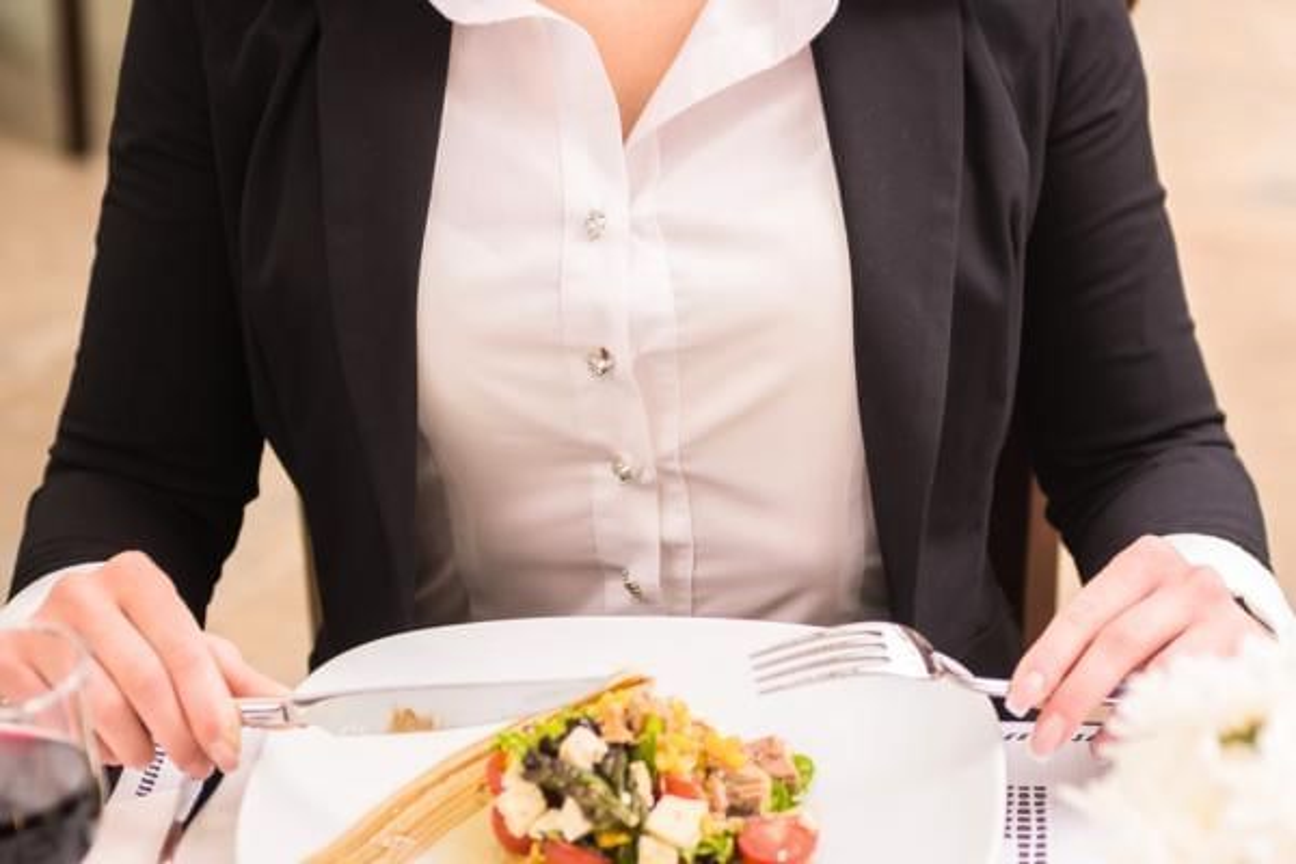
Q: width check, the fork at (867, 662) vs 0.04 metres: is it wider
A: Nope
